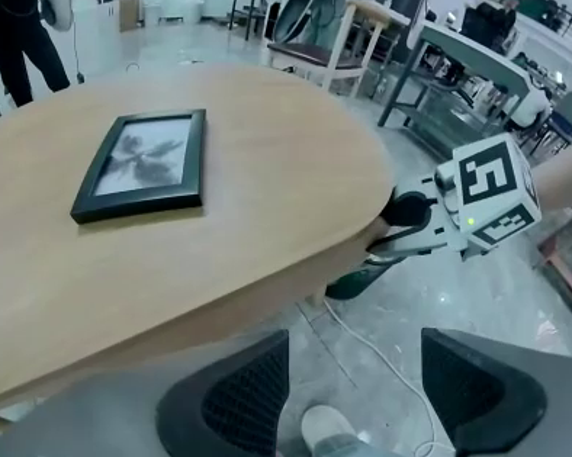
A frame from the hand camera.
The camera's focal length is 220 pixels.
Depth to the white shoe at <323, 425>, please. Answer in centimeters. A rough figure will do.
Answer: 39 cm
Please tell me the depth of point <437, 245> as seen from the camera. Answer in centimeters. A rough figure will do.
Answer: 19 cm
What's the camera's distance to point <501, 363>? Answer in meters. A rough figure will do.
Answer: 0.04 m
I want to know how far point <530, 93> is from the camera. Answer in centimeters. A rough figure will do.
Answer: 107 cm
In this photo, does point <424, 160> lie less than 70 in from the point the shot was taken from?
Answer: yes
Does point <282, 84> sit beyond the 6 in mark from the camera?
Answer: yes
